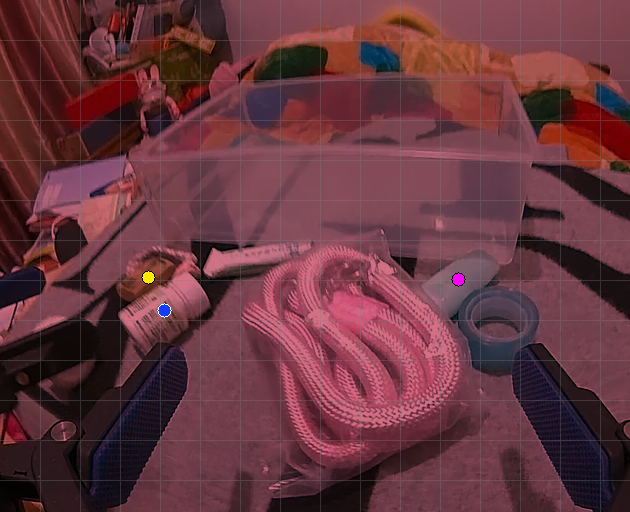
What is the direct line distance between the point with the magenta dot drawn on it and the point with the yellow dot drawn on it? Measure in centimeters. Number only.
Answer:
19.1
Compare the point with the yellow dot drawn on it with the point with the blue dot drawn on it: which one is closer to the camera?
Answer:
point with the blue dot drawn on it
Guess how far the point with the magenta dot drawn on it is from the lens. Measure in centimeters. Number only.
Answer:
19.0
